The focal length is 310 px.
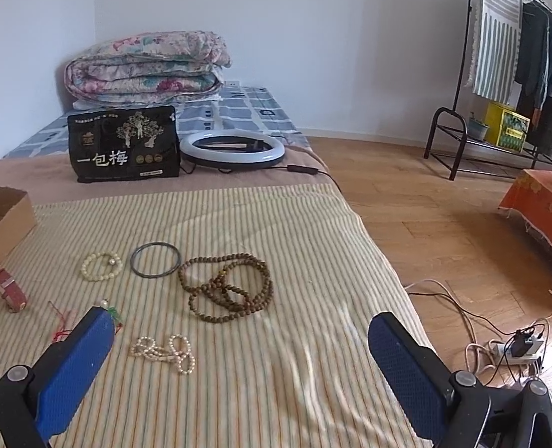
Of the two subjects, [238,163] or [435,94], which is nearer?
[238,163]

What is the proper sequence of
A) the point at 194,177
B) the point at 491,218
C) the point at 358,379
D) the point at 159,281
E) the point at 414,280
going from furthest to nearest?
the point at 491,218 → the point at 414,280 → the point at 194,177 → the point at 159,281 → the point at 358,379

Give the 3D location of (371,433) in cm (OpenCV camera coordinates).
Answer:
(9.7, 19.7, 23.2)

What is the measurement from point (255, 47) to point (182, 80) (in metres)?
0.63

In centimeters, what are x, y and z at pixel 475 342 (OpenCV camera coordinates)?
(58.8, 33.9, 70.5)

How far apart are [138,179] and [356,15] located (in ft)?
5.63

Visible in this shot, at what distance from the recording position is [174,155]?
0.58 metres

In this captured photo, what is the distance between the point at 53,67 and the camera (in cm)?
95.2

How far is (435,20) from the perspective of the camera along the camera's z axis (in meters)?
1.56

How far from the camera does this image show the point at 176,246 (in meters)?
0.42

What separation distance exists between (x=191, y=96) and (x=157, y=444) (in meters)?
1.31

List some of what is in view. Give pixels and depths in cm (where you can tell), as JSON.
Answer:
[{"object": "ring light", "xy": [230, 148]}, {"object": "red watch", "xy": [10, 290], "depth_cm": 25.4}, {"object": "clothes rack", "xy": [511, 39]}, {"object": "green bead", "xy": [115, 315]}, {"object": "cream bead bracelet", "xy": [102, 265]}, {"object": "brown bead necklace", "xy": [230, 288]}]

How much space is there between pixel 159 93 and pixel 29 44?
629mm

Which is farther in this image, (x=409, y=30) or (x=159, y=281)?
(x=409, y=30)

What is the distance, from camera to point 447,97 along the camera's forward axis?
1902 mm

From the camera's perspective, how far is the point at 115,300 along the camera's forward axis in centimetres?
33.0

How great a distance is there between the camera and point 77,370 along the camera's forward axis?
68mm

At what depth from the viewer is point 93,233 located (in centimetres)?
42.6
